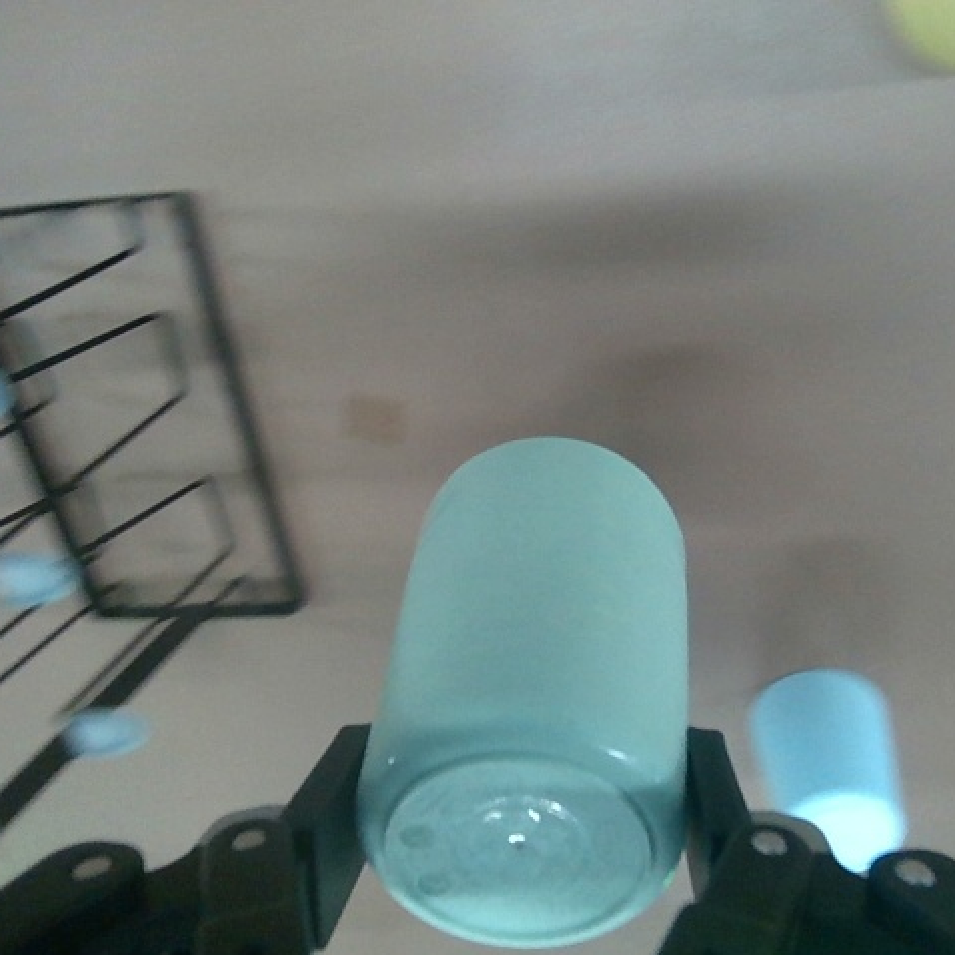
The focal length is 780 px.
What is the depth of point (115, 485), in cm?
42.3
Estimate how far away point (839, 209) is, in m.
0.329
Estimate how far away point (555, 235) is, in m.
0.344
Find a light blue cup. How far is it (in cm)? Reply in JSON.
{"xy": [523, 781], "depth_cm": 11.9}
